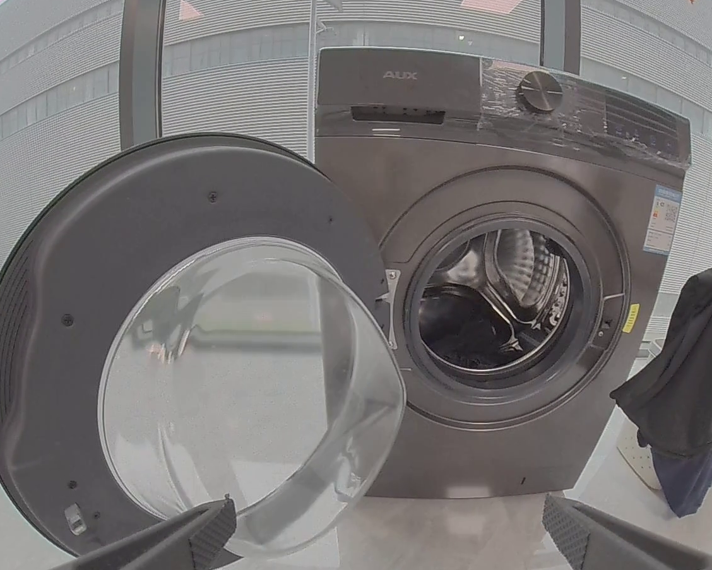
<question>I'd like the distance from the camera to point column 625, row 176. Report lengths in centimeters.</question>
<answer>About 39.6 cm.</answer>
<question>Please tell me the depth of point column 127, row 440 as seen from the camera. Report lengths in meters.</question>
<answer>0.197 m.</answer>
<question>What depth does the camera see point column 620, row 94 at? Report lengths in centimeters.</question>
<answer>Depth: 36.5 cm.</answer>
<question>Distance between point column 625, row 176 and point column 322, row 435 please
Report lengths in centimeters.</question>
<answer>57.5 cm or so.</answer>
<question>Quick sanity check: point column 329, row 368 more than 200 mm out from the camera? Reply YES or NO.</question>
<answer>YES</answer>
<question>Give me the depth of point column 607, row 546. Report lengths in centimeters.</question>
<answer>I'd say 4.8 cm.</answer>
